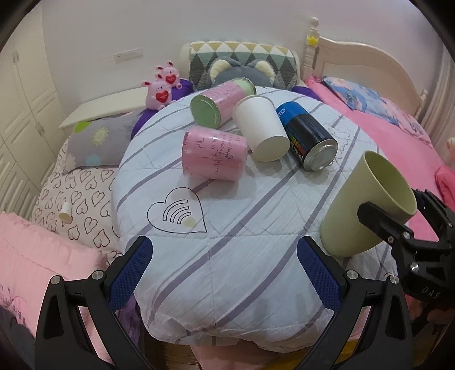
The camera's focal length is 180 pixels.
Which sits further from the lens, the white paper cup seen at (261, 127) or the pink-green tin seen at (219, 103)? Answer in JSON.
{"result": "pink-green tin"}
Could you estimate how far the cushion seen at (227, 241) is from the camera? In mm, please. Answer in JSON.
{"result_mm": 170}
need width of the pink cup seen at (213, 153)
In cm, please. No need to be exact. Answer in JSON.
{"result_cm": 7}
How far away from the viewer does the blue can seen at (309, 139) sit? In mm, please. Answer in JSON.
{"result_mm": 208}
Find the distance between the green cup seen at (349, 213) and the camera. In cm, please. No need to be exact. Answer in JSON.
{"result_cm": 12}
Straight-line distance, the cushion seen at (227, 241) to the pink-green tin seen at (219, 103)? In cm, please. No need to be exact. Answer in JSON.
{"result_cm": 20}
